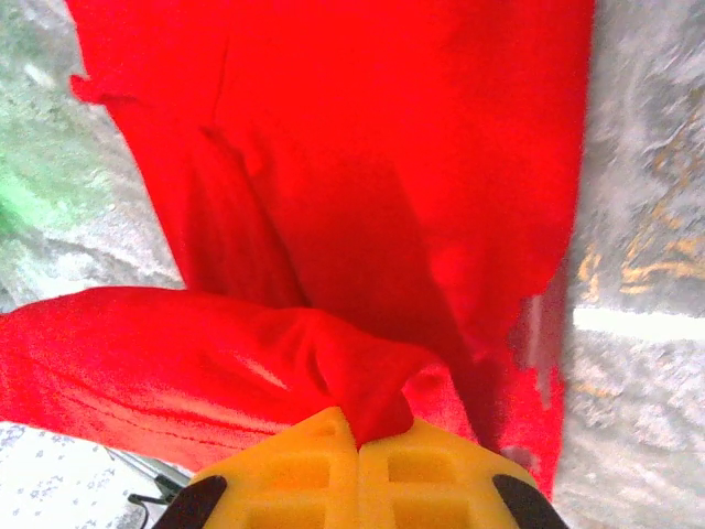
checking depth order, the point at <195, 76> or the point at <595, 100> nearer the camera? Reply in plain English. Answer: Pretty sure it's the point at <595, 100>.
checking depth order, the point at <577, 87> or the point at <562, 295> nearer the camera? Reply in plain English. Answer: Pretty sure it's the point at <577, 87>.
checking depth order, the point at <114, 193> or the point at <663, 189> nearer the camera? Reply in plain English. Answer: Pretty sure it's the point at <663, 189>.
